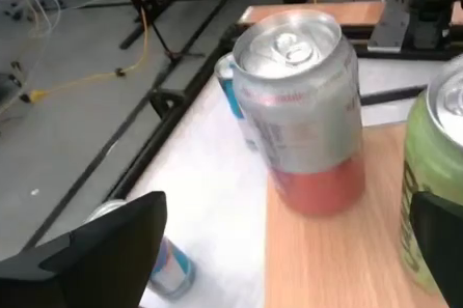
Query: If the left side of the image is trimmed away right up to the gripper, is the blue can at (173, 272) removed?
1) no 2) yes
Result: 2) yes
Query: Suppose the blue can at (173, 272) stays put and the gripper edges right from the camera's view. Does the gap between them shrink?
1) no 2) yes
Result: 1) no
